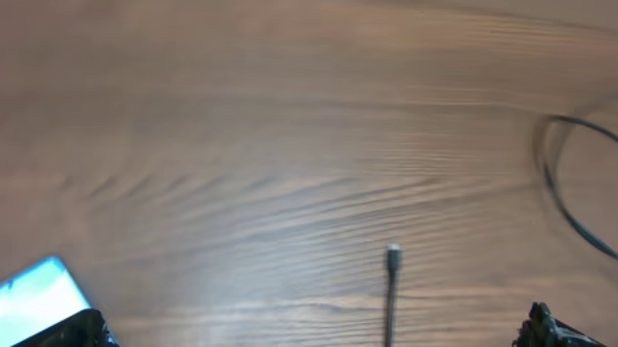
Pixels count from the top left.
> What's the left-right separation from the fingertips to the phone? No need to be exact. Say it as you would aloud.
Left by two hundred eighteen millimetres.
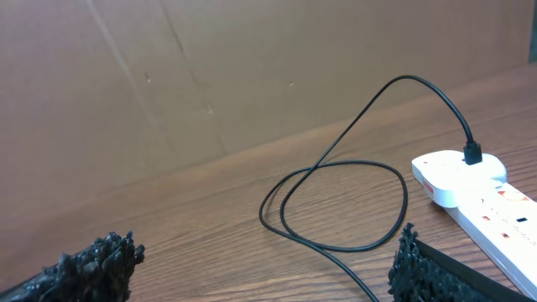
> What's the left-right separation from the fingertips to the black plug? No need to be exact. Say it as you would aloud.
Right by two hundred four millimetres.
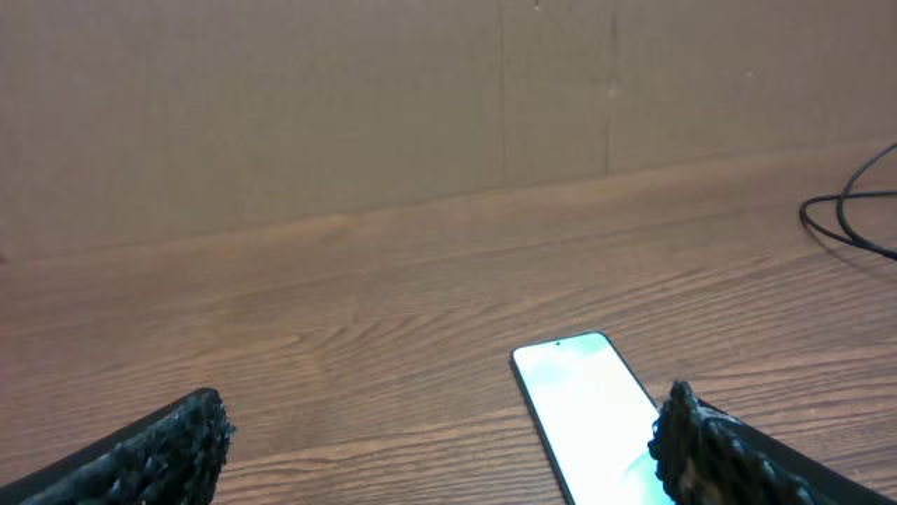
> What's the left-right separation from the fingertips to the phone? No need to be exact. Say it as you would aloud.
Right by ninety-three millimetres.
